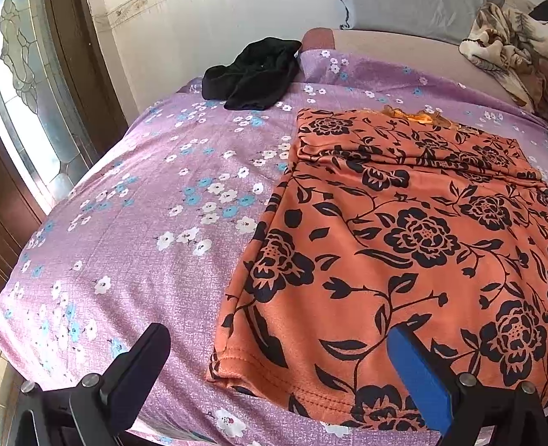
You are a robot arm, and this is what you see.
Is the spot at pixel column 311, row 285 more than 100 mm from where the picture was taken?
Yes.

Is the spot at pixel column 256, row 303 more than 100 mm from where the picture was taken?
Yes.

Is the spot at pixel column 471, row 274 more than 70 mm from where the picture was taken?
Yes.

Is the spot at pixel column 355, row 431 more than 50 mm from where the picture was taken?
Yes.

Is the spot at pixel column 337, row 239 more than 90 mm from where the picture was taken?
Yes.

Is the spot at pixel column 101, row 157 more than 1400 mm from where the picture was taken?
No.

